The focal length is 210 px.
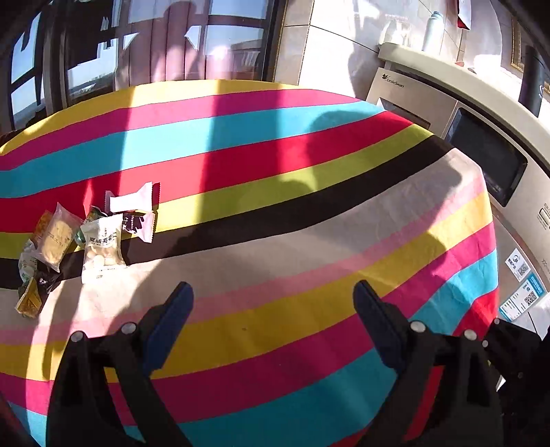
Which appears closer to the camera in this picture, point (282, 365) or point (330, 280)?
point (282, 365)

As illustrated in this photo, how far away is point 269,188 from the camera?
28.7 cm

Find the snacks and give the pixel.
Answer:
(89, 237)

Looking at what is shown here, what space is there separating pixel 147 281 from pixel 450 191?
404 mm

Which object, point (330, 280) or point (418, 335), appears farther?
point (330, 280)

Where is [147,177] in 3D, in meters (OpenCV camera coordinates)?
(-0.180, -0.069, 0.257)

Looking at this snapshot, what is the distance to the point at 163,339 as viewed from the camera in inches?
2.83

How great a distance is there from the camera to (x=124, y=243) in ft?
0.70

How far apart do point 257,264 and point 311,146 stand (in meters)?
0.21

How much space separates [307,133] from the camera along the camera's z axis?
328 millimetres

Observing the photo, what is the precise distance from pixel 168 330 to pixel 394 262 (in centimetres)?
26.4

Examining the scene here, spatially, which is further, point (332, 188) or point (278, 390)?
point (332, 188)

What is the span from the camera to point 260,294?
20.0cm

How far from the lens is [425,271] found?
0.769ft

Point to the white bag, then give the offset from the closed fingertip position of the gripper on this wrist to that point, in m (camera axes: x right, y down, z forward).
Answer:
(102, 253), offset (-0.190, -0.005, 0.046)

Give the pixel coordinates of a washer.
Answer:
(481, 144)

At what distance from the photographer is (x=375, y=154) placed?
0.29m

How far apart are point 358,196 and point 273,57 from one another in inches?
15.70

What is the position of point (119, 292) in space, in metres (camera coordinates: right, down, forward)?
(-0.162, 0.069, 0.170)

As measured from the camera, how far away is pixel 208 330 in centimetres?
16.5
